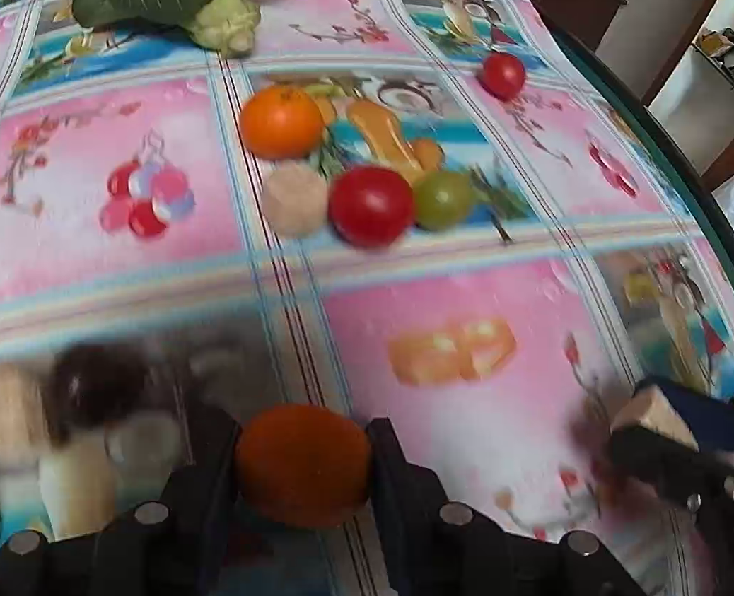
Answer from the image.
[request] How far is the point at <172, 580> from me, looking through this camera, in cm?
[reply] 5.5
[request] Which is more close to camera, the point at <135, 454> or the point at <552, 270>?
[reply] point at <135, 454>
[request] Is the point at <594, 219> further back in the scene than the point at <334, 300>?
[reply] yes
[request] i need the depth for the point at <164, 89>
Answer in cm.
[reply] 18.9
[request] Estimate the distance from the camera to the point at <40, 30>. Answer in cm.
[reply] 19.8
